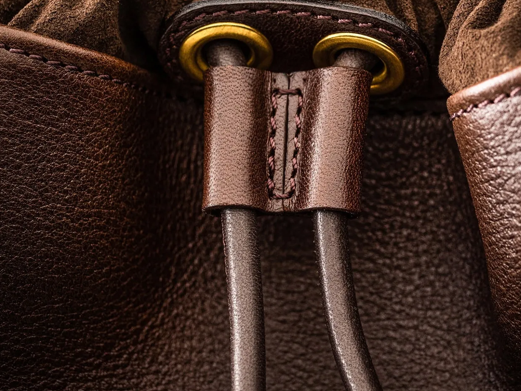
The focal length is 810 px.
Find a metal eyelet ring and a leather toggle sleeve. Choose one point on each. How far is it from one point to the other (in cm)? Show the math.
Metal eyelet ring: at (223, 32), depth: about 13.3 cm
Leather toggle sleeve: at (284, 138), depth: about 13.2 cm
Gap in the image plane: about 2.0 cm
Depth gap = 13.3 - 13.2 = 0.1 cm
Total distance = sqrt(gap in the image plane^2 + depth gap^2) = sqrt(2.0^2 + 0.1^2) = 2.0 cm
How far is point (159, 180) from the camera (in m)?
0.143
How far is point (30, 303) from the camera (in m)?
0.128
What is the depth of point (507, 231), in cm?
12.1
